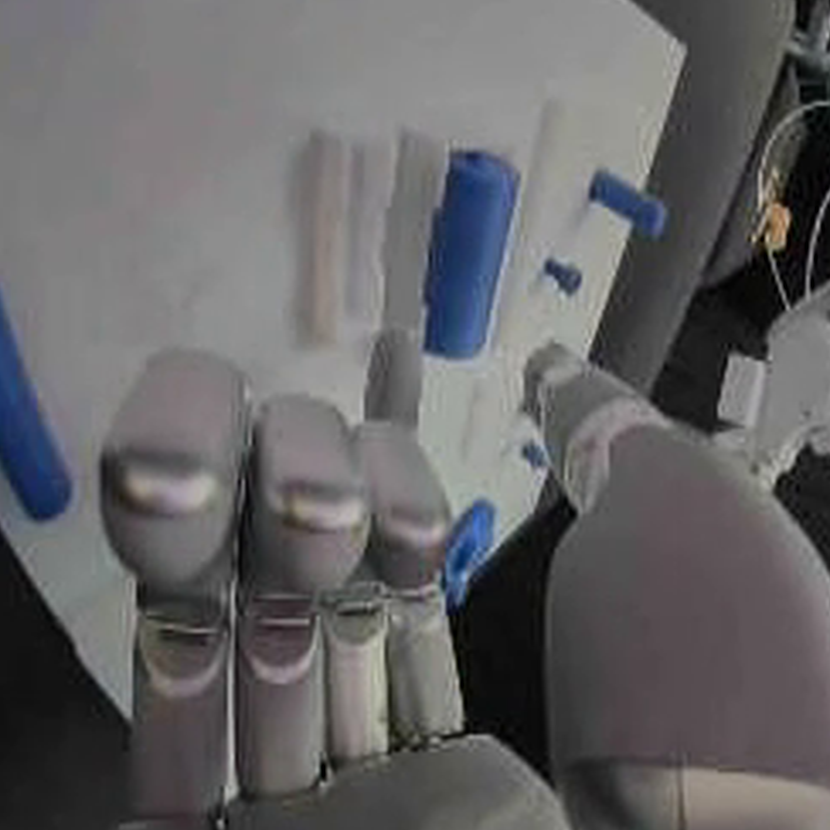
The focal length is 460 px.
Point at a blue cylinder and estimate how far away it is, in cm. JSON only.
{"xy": [481, 192], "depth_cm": 13.4}
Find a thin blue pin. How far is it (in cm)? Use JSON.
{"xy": [641, 209], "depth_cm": 21.1}
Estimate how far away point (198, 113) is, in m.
0.086
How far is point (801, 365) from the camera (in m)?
0.318
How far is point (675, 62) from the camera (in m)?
0.238
